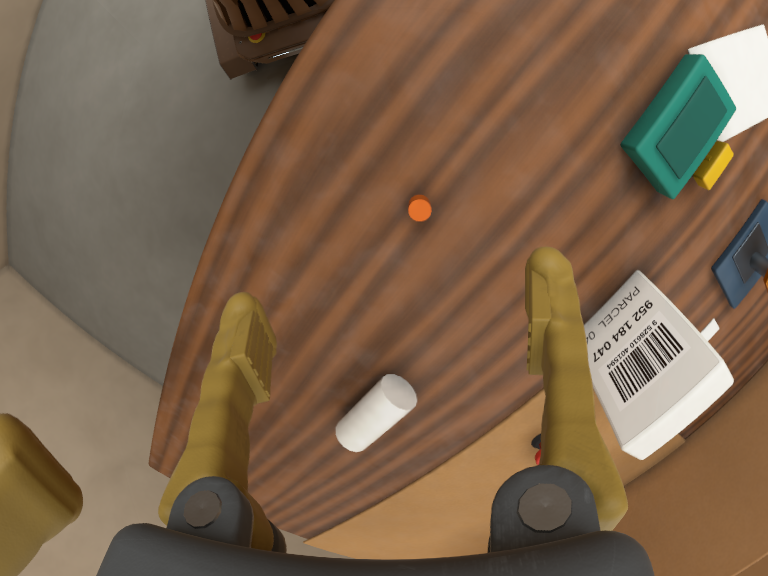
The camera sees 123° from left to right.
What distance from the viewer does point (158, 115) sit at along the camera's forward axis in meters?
0.97

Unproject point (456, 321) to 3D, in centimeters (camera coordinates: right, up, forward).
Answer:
(8.6, -4.0, 41.5)

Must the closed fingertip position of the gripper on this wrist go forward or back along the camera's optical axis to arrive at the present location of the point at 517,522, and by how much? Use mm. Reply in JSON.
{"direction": "back", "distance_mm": 90}

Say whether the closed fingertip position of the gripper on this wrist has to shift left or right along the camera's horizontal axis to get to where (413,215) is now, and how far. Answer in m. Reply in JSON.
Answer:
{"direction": "right", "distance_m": 0.025}

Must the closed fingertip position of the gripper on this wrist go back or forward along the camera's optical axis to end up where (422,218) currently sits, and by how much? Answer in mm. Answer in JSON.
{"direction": "forward", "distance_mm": 202}

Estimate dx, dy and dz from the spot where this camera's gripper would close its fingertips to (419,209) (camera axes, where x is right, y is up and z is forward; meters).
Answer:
(0.031, 0.079, 0.198)

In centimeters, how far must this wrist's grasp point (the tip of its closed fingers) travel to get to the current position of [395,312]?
28.0

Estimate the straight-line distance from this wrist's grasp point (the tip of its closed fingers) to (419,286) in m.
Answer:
0.26

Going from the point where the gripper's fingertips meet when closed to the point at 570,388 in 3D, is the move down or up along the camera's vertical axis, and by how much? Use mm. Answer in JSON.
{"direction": "down", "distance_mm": 17}

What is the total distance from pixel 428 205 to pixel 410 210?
0.02 meters

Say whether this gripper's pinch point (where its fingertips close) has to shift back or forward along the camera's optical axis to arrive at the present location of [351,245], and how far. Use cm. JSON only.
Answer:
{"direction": "forward", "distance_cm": 24.0}

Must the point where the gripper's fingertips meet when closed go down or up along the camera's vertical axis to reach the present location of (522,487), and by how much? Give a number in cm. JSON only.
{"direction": "down", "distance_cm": 2.9}

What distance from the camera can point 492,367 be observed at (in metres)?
0.45

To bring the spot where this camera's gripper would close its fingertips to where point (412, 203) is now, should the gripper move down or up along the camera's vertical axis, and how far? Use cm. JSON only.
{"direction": "up", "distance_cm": 8.5}

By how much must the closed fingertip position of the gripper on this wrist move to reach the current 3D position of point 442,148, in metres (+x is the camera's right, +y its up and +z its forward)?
(0.053, 0.137, 0.184)

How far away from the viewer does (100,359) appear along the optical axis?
4.896 ft

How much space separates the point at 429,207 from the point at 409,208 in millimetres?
19

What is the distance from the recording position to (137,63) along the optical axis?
0.87 meters

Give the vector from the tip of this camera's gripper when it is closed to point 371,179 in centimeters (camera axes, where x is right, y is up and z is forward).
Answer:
(-1.5, 11.1, 20.4)

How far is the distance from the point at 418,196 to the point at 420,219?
0.02 m
